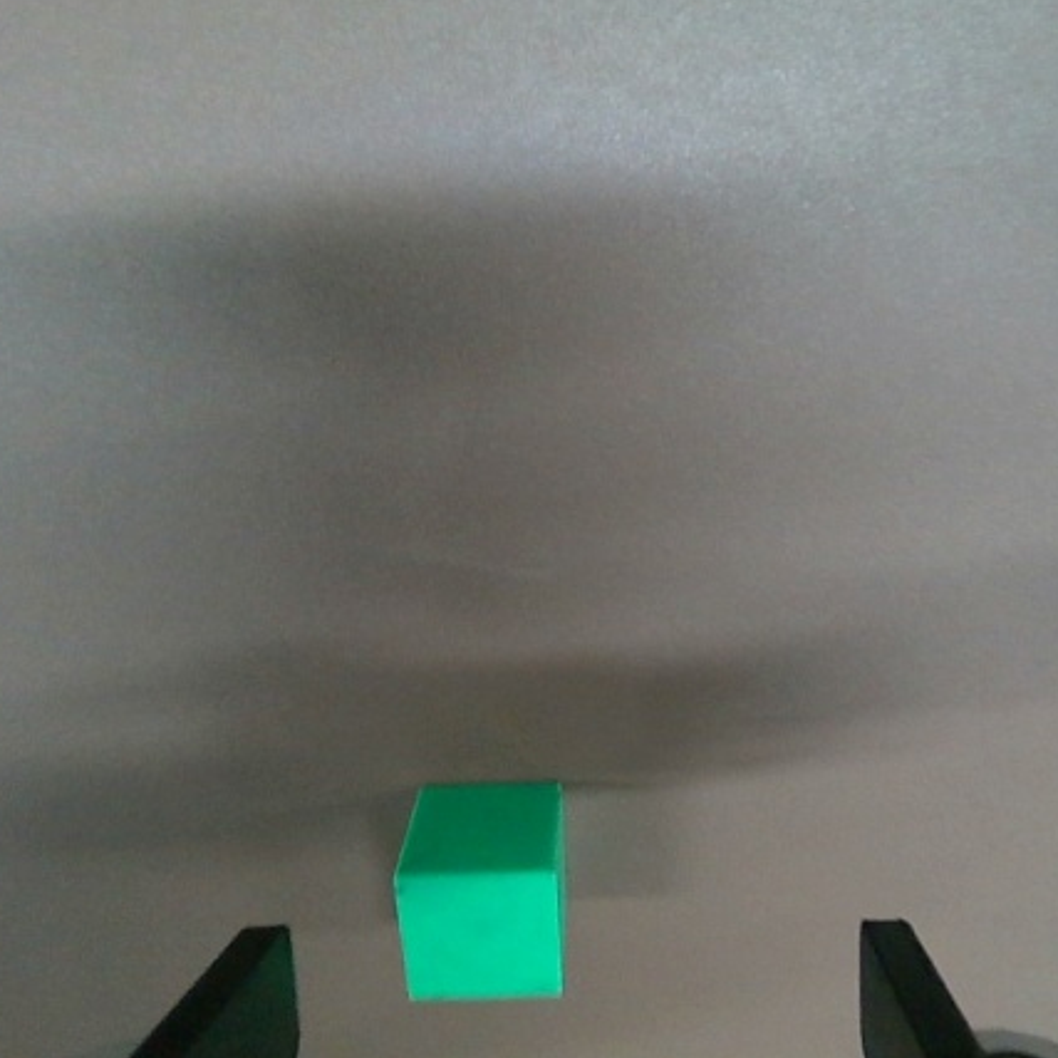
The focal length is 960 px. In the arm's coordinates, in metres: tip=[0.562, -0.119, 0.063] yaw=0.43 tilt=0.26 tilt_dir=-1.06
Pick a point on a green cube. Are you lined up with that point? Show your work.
Green cube: pixel (479, 875)
Going straight down, the gripper lands at: (587, 730)
Gap right in the picture ~ -0.023 m
Gap up in the picture ~ -0.017 m
Picture right, in the arm's axes = (cos(yaw), sin(yaw)) = (cos(0.43), sin(0.43)) = (0.909, 0.417)
Picture up, in the arm's axes = (-sin(yaw), cos(yaw)) = (-0.417, 0.909)
Move = gap right * picture right + gap up * picture up = -0.023 * (0.909, 0.417) + (-0.017) * (-0.417, 0.909) = (-0.014, -0.025) m
Target = tip + move = (0.562, -0.119) + (-0.014, -0.025) = (0.548, -0.144) m
Distance to move = sqrt((-0.014)**2 + (-0.025)**2) = 0.029 m
Lined up (within 0.02 m)? 0.029 >= 0.02, so no
